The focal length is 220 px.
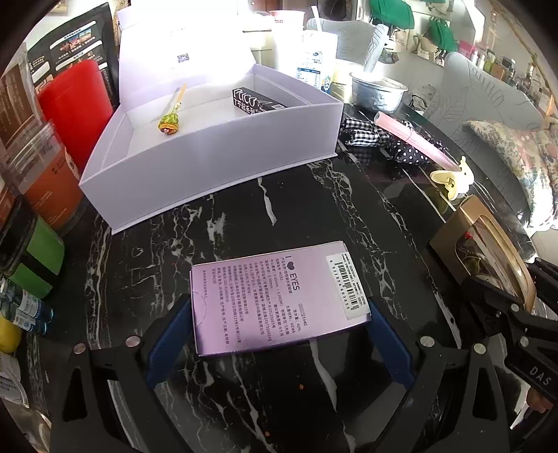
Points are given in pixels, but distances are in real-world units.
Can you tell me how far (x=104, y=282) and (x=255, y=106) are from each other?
242mm

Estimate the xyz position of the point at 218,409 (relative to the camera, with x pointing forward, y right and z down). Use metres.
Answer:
(0.083, -0.032, 0.093)

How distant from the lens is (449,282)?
12.1 centimetres

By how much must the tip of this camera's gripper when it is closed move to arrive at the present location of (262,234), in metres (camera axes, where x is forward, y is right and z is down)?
(0.015, -0.011, -0.036)

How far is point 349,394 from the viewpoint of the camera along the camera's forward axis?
3.45 inches

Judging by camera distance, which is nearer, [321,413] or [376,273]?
[321,413]

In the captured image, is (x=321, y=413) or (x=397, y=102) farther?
(x=397, y=102)

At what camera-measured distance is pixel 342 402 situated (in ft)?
0.279

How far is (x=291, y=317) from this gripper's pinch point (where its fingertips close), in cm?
3.3

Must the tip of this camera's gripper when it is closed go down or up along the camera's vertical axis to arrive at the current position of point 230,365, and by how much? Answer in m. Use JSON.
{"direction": "down", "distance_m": 0.035}

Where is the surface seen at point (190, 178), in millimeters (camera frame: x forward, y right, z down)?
(149, -66, -43)

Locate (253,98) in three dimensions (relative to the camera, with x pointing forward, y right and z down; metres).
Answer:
(0.222, -0.030, -0.168)

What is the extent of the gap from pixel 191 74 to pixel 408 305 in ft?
1.251

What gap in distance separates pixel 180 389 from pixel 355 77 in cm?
39.8

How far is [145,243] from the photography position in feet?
0.464

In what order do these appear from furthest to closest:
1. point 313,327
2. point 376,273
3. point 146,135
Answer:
point 146,135 → point 376,273 → point 313,327

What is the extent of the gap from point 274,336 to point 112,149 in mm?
239

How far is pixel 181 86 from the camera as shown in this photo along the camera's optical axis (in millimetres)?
243

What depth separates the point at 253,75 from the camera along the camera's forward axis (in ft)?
0.907

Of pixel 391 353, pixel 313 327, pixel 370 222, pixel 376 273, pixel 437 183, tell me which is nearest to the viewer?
pixel 391 353

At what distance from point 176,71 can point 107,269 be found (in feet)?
0.971

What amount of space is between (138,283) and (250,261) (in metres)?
0.085

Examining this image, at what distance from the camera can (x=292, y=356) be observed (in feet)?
0.334

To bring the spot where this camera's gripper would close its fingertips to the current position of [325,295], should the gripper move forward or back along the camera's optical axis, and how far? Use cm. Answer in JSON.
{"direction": "back", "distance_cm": 2.5}

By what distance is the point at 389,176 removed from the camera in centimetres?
18.5

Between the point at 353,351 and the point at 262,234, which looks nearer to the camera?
the point at 353,351

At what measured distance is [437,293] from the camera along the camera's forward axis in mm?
118
